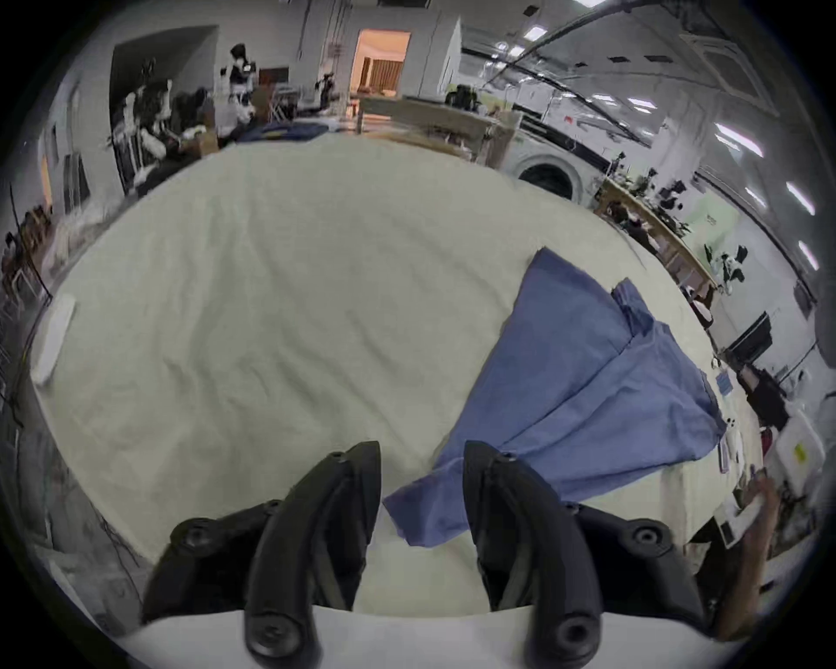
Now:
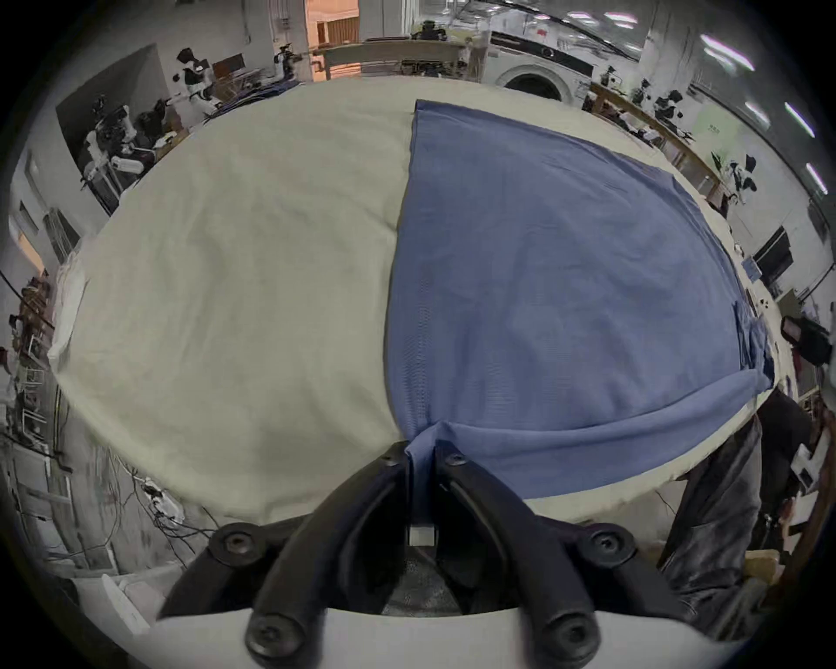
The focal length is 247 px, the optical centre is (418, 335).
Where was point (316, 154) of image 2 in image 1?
[326, 285]
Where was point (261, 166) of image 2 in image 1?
[266, 275]
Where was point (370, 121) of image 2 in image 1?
[389, 237]
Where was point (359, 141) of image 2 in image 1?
[373, 275]
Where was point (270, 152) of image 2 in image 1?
[278, 251]
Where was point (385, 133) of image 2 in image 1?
[401, 265]
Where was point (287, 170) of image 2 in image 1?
[293, 301]
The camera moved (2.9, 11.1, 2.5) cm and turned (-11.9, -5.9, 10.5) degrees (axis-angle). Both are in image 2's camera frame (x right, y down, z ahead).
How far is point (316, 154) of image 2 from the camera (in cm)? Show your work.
Match in image 1: (326, 285)
Lens distortion: too large to triangulate
Estimated depth ≈ 20.6 cm
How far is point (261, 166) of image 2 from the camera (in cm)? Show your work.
Match in image 1: (266, 275)
Lens distortion: too large to triangulate
Estimated depth ≈ 20.1 cm
